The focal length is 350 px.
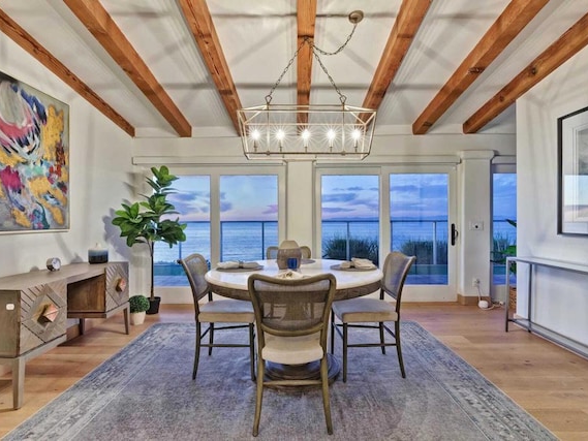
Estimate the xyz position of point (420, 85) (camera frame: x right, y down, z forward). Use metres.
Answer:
(1.33, -1.42, 3.67)

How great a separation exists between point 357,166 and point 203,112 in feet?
6.90

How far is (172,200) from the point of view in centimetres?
480

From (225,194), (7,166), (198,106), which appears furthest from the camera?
(225,194)

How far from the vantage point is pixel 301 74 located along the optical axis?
10.8 ft

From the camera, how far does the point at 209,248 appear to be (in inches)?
190

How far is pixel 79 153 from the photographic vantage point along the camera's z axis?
11.7 feet

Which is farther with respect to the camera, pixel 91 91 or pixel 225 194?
pixel 225 194

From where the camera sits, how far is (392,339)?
3.28 meters

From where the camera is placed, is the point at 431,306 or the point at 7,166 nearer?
the point at 7,166

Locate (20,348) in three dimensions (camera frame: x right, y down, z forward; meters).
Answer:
(-1.67, 0.78, 2.13)

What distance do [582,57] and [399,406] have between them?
3182 millimetres

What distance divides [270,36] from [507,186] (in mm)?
3853

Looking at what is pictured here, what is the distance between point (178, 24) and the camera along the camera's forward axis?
272 centimetres

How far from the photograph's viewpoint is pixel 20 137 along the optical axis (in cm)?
273

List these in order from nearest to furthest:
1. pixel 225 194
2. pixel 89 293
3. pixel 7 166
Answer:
1. pixel 7 166
2. pixel 89 293
3. pixel 225 194

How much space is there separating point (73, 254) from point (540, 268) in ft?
15.3

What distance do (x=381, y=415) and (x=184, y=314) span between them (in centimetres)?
290

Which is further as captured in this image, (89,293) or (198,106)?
(198,106)

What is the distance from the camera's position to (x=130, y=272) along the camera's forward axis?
4574 mm

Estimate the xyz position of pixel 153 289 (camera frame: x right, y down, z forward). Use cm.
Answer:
(-181, 89, 449)

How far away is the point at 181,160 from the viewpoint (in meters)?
4.69

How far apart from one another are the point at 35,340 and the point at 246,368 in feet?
4.65
